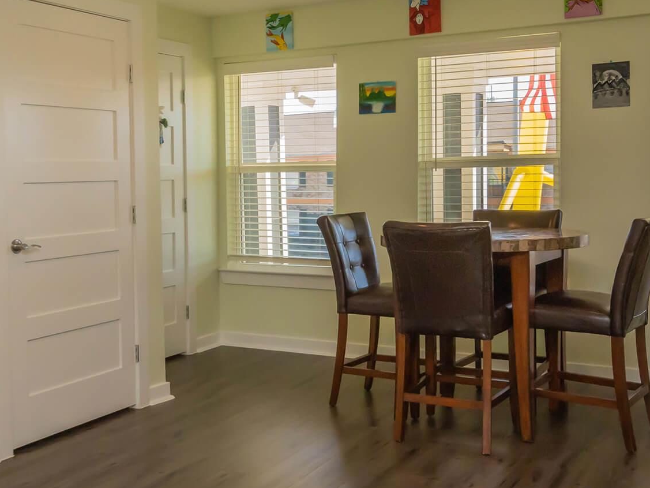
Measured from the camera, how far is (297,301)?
5.79 meters

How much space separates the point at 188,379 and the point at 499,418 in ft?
5.99

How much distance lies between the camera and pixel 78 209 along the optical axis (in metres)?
3.97

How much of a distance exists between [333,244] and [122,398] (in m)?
1.34

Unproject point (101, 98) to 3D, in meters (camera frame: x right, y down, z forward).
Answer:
(-1.12, -0.73, 4.08)

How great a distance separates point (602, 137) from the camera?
15.9 ft

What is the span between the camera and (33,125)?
370 centimetres

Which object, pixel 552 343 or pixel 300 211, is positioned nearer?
pixel 552 343

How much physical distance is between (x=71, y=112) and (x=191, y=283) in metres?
2.03

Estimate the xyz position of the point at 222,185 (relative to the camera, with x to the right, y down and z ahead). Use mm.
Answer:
(-741, -422, 6005)

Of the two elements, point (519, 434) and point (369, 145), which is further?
point (369, 145)

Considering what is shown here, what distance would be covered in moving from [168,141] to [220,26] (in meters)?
1.00

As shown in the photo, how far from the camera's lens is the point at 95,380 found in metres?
4.11

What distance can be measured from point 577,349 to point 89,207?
2.87 meters

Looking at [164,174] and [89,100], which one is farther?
[164,174]

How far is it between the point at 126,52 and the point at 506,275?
2.25 meters

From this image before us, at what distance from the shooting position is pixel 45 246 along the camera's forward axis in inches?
148

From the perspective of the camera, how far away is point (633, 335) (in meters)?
4.77

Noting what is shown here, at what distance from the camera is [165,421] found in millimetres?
4146

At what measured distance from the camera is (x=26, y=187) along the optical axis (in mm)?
3672

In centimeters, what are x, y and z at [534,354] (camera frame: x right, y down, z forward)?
(103, 54, 433)
